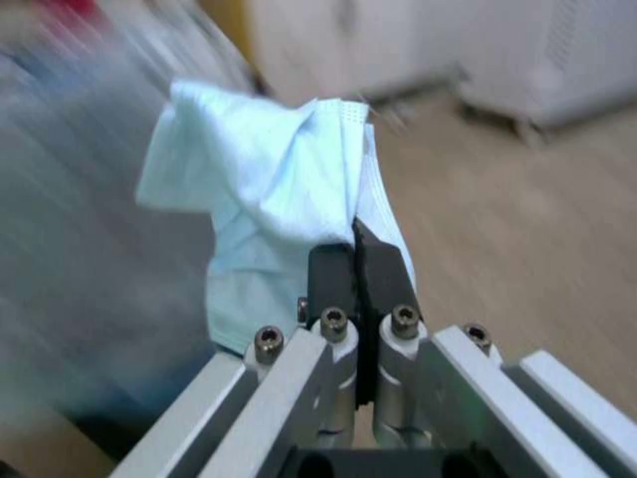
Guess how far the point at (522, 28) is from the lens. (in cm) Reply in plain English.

In camera coordinates, the point at (522, 28) has a depth of 77.4 centimetres.

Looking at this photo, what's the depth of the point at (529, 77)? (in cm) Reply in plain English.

The point at (529, 77) has a depth from the camera of 77.4 centimetres.

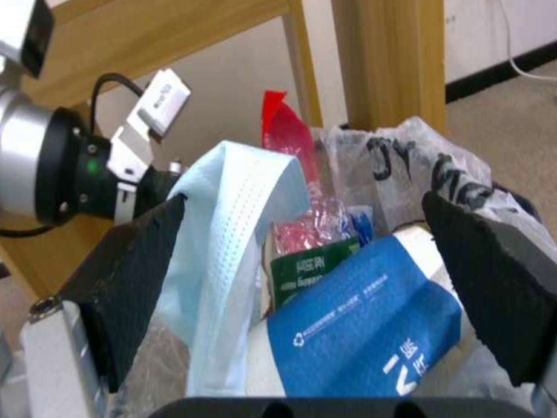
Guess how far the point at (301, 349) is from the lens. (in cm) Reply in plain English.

In camera coordinates, the point at (301, 349) has a depth of 16.7 centimetres.

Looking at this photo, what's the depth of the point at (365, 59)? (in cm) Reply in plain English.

The point at (365, 59) has a depth from the camera of 38.6 centimetres.

